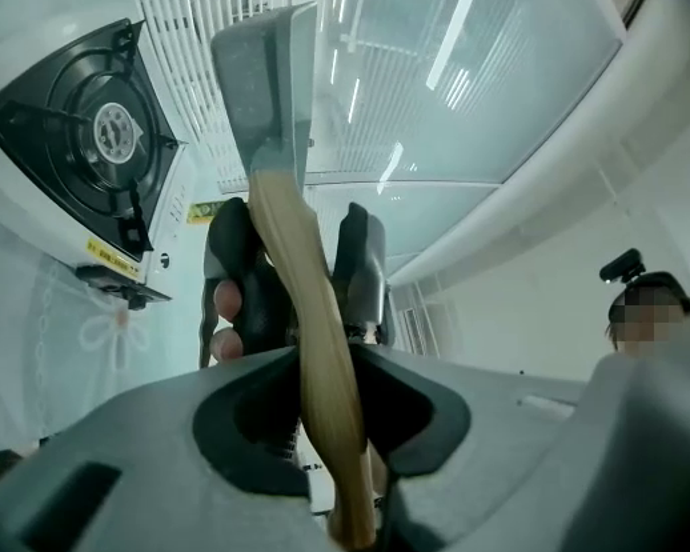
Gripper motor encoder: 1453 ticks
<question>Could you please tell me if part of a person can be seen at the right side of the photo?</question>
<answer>Yes, a person's head is visible.</answer>
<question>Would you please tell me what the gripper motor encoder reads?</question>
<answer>The gripper motor encoder reads 1453 ticks.</answer>
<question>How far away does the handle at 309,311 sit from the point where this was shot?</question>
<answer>Approximately 92 mm</answer>
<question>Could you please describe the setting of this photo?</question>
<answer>It is an indoor, kitchen-like area with a gas burner and pale surfaces.</answer>
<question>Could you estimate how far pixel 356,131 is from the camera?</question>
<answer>Approximately 575 mm</answer>
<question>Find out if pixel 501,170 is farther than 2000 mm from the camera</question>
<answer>Nope</answer>
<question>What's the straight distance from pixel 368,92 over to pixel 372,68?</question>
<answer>Approximately 73 mm</answer>
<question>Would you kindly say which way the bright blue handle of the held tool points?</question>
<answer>The handle is actually light brown, not blue.</answer>
